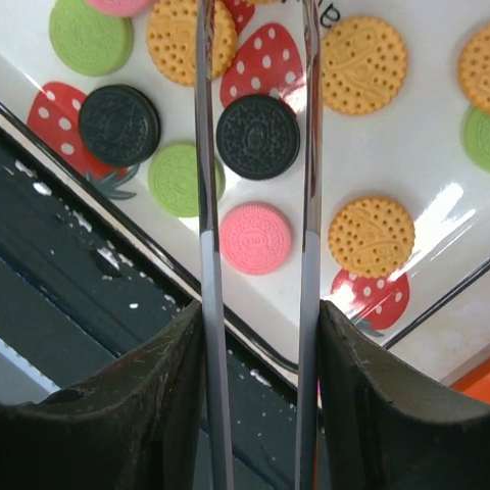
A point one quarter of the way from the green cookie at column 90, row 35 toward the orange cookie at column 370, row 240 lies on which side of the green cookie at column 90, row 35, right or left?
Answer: right
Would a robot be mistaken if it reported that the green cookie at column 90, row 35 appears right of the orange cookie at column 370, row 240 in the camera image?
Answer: yes
